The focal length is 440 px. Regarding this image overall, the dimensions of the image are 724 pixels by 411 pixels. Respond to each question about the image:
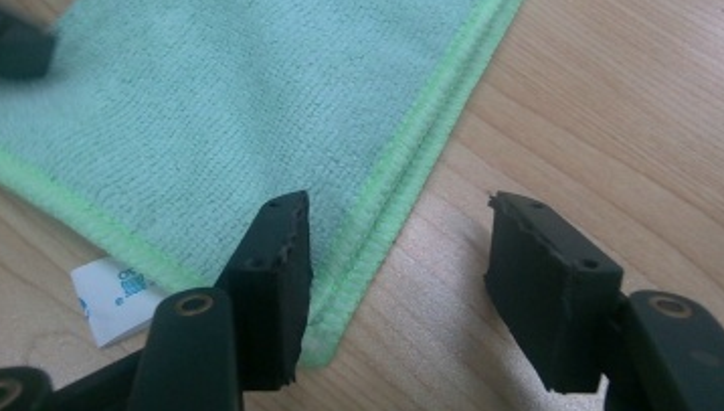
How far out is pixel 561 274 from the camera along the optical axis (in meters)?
0.068

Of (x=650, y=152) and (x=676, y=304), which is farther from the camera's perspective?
(x=650, y=152)

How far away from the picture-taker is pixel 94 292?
4.29 inches

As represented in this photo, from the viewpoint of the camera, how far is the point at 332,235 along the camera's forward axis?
0.099 m

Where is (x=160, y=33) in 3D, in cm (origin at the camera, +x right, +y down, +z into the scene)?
(-5.8, -4.9, 12.5)

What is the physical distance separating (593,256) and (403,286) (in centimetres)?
5.0

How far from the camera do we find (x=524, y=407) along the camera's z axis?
99 mm

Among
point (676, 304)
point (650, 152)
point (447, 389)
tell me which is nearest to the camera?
point (676, 304)

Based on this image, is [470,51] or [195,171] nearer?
[195,171]

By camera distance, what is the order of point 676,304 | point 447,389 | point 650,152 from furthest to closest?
point 650,152, point 447,389, point 676,304

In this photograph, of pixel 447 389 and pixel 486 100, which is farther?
pixel 486 100

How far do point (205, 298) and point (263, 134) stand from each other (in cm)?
5.3

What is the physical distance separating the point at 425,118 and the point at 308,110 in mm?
34

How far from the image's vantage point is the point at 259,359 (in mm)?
70

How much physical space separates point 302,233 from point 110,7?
4.06 inches

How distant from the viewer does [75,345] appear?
0.106 metres

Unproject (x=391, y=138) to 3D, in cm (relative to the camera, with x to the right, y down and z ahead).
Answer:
(0.7, -1.7, 11.0)

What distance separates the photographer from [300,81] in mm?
115

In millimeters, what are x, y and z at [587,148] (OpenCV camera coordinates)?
(63, -16, 122)

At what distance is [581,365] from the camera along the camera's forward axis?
7.0cm

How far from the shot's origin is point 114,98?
0.373ft

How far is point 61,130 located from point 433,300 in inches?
4.00

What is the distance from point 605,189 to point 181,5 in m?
0.132
